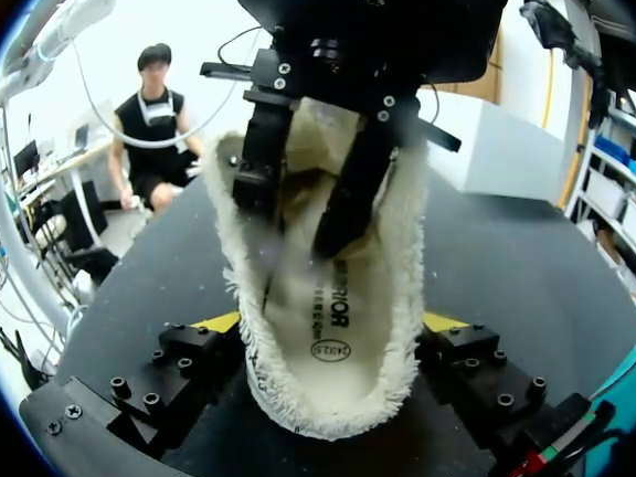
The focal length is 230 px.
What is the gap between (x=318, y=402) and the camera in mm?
73

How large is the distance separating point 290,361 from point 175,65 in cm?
186.9

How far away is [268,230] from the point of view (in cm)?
12.5

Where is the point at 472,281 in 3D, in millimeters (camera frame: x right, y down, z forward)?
(122, 35, 155)

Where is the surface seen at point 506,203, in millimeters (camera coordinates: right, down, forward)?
(296, -52, 278)

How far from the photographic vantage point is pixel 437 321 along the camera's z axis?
3.45 inches

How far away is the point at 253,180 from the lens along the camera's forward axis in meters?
0.11

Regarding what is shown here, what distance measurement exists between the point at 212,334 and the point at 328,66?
0.11 meters

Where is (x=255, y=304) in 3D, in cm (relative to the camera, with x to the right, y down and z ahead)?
(-2.5, 2.6, 8.8)

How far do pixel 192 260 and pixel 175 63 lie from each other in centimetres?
176.1

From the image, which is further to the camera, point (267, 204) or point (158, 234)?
point (158, 234)

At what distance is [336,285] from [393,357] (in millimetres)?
58

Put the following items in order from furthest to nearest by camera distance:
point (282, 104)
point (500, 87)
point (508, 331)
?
1. point (500, 87)
2. point (508, 331)
3. point (282, 104)

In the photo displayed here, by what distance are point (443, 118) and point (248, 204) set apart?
35.2 centimetres

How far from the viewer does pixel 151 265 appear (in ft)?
0.53

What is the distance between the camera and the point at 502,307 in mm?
130

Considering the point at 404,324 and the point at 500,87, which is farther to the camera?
the point at 500,87

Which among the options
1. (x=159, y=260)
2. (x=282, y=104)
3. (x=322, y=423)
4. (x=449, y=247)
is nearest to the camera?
(x=322, y=423)

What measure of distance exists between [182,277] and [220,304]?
0.145ft

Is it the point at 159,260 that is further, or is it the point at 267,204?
the point at 159,260

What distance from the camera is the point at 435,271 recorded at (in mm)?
167

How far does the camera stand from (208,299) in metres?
0.14

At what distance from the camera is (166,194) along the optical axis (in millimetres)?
1024
